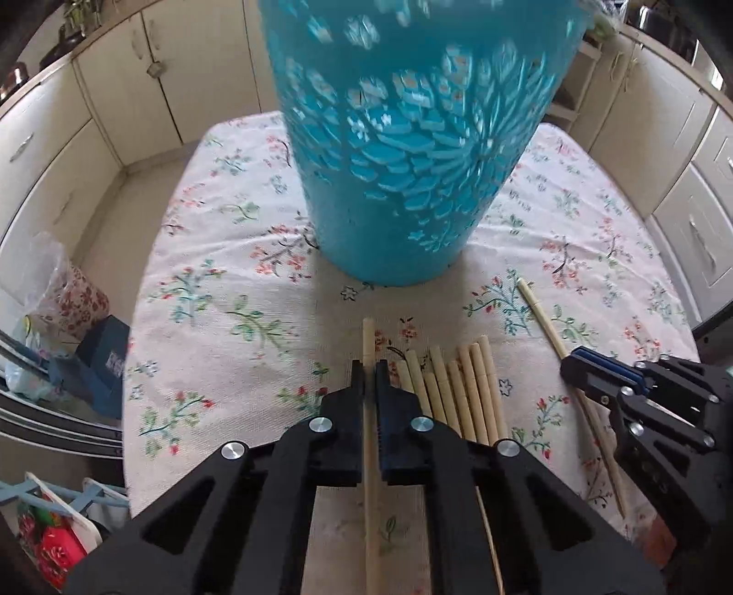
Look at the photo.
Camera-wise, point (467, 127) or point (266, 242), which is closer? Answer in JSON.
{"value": "point (467, 127)"}

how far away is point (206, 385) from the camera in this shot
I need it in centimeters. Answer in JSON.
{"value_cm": 12.9}

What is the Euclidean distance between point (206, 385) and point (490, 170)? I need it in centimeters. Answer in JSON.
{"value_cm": 16.5}

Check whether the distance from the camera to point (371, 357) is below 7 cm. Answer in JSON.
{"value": false}

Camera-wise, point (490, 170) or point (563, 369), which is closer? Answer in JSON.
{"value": "point (490, 170)"}

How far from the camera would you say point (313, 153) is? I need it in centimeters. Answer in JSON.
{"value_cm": 9.4}

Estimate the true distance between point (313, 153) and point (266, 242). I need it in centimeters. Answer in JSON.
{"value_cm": 9.5}

